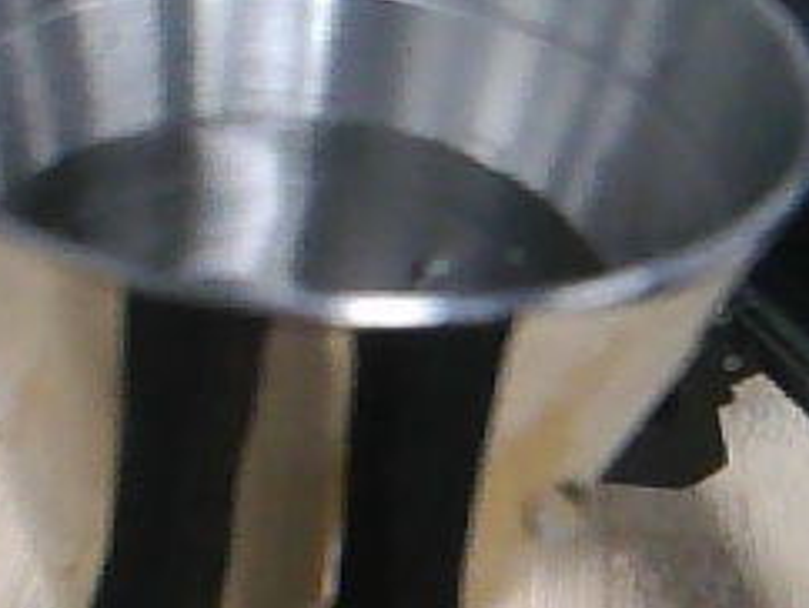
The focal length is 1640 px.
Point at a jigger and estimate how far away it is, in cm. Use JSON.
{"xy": [329, 172], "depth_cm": 10.4}
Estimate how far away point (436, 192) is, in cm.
10.5
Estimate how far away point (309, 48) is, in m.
0.104
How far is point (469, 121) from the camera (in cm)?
10.6
